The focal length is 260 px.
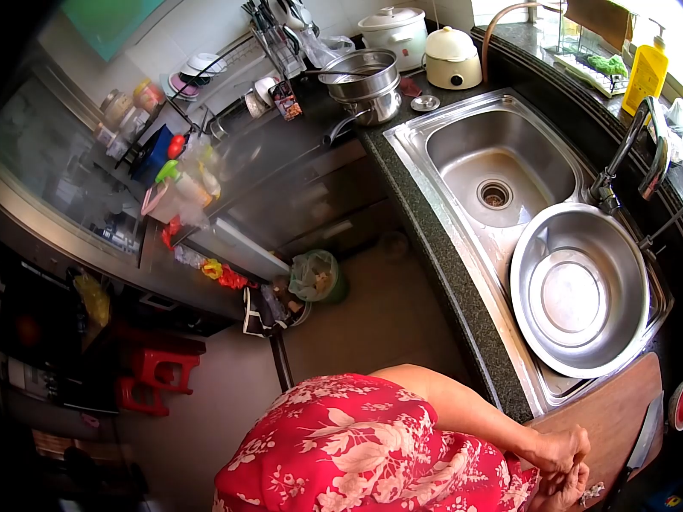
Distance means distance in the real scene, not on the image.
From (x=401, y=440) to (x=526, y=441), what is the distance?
0.766 ft

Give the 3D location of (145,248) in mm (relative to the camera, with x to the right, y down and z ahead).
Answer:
(-770, -32, 812)

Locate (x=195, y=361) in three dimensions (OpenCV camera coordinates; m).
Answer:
(-1.122, 0.776, 1.635)

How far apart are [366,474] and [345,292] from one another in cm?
126.4

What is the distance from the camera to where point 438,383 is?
0.895ft

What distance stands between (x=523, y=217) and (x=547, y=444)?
2.058 ft

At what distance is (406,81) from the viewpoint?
0.68 metres

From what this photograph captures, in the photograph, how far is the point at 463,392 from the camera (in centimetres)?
26.3

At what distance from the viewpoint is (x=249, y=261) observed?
1.43 m

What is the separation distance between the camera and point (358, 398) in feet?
0.60

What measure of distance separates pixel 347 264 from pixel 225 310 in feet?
2.21

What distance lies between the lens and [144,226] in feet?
2.74

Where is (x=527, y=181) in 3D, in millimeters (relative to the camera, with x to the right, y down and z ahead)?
(540, -226, 607)

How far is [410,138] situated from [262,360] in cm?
141.3

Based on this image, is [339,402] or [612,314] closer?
[339,402]

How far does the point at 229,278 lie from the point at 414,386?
1.17 m

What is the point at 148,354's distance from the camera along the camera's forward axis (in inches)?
52.52

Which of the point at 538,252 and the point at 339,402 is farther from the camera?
the point at 538,252

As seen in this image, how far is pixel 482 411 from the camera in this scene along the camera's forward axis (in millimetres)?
243

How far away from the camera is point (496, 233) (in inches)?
18.04
